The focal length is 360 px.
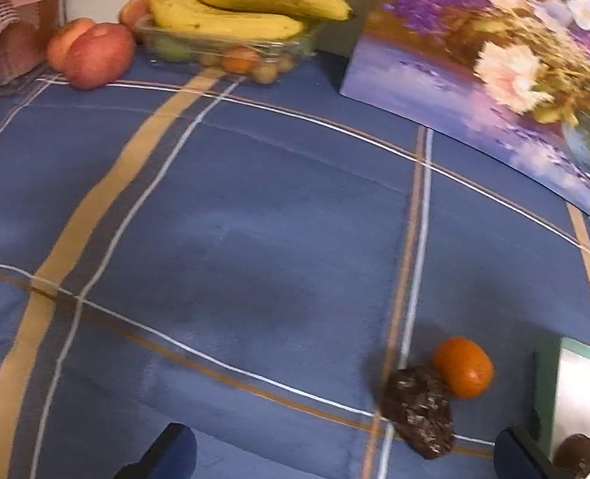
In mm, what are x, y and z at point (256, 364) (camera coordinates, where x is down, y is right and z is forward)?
(68, -23, 189)

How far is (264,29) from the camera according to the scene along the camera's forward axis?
0.304m

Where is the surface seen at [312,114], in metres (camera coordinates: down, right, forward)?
(-0.117, 0.013, 0.321)

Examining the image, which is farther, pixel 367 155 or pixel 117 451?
pixel 367 155

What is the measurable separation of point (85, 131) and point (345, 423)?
31.6cm

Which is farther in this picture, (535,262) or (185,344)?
(535,262)

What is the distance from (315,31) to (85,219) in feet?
0.910

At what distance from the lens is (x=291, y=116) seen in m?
0.314

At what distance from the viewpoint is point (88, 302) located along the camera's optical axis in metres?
0.192

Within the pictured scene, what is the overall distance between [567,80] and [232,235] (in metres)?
0.348

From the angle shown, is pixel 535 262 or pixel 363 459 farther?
pixel 535 262

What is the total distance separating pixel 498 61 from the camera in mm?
279

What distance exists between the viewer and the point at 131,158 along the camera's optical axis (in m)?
0.262

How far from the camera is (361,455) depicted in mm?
167

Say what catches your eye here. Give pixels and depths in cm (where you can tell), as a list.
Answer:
- white tray (546, 377): 19.1 cm
- peach (93, 52)
- dark wrinkled fruit (418, 412): 16.1 cm

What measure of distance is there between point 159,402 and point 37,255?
0.138 m

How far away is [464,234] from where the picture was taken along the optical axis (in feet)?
0.871

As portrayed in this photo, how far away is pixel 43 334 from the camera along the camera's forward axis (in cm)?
17.8
